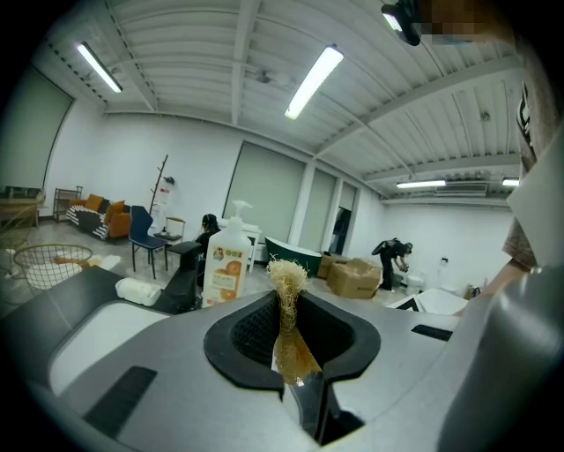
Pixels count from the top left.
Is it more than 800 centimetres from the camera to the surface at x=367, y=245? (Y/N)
N.
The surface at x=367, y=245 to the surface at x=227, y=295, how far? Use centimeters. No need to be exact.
471 centimetres.
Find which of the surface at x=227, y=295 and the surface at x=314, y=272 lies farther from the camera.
The surface at x=314, y=272.
